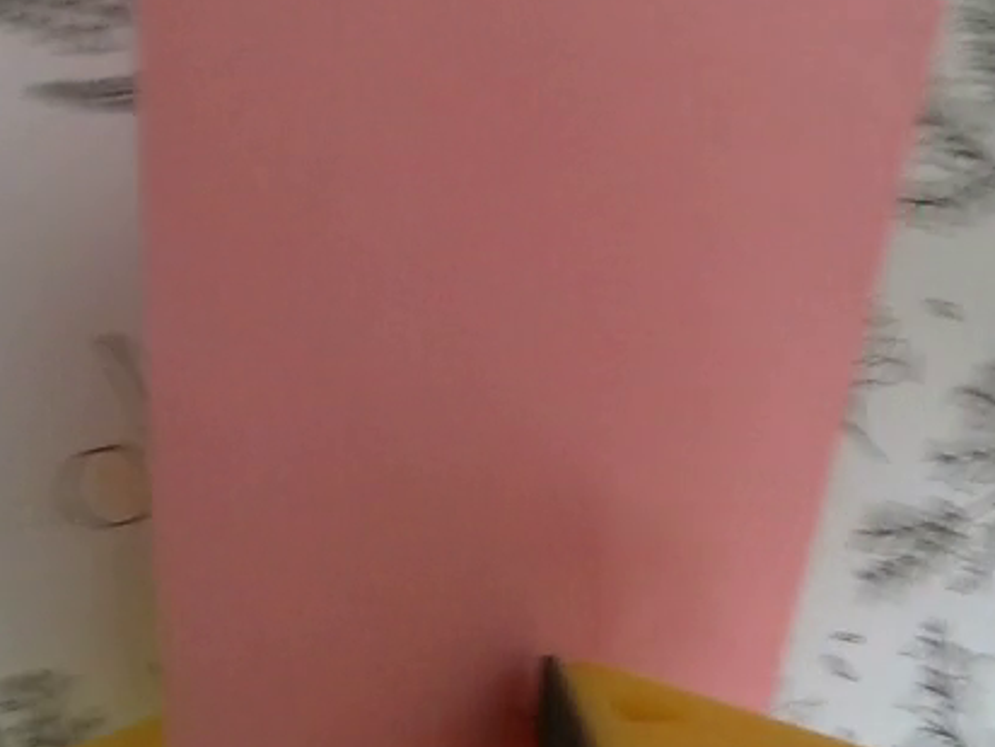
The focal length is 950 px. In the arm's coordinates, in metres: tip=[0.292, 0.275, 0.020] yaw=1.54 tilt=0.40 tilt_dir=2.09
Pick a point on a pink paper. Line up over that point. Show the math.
Pink paper: pixel (527, 136)
Going straight down, the gripper lands at: (441, 707)
Offset right in the picture ≈ 0.010 m
Offset up in the picture ≈ 0.055 m
Picture right, in the arm's axes = (cos(yaw), sin(yaw)) = (cos(1.54), sin(1.54)) = (0.031, 1.000)
Picture up, in the arm's axes = (-sin(yaw), cos(yaw)) = (-1.000, 0.031)
Move = offset right × picture right + offset up × picture up = 0.010 × (0.031, 1.000) + 0.055 × (-1.000, 0.031) = (-0.055, 0.012) m
Target = tip + move = (0.292, 0.275) + (-0.055, 0.012) = (0.237, 0.287) m
Distance to move = √((-0.055)² + 0.012²) = 0.056 m
Lined up before the move (within 0.02 m)? 0.056 ≥ 0.02, so no
